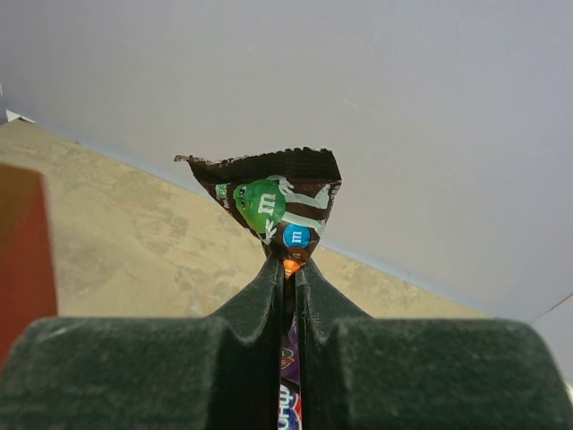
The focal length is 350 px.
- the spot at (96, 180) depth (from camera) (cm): 67
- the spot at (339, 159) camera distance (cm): 62
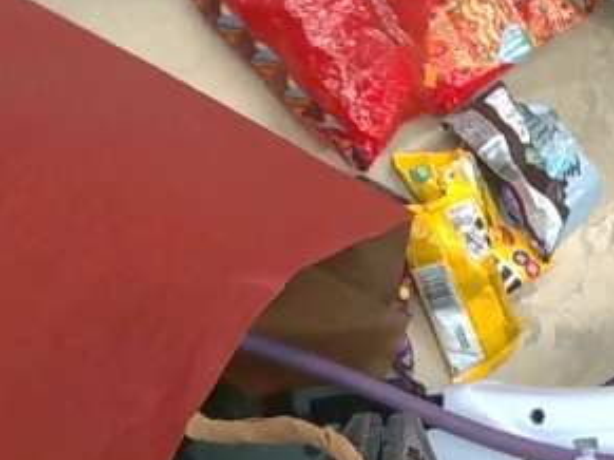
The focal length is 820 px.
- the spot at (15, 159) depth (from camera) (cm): 22
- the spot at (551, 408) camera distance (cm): 26
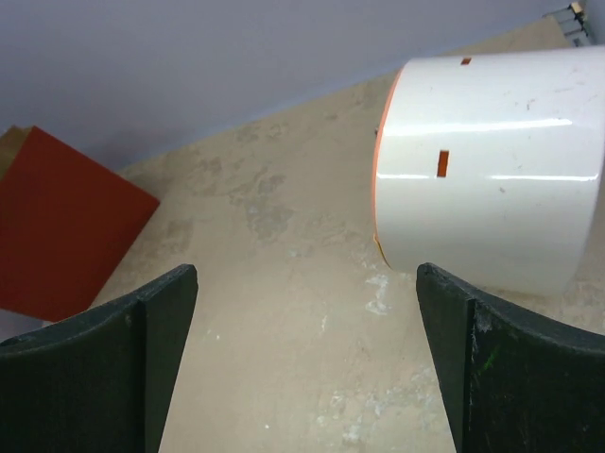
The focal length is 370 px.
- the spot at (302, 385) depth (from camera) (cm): 52
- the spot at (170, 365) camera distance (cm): 12
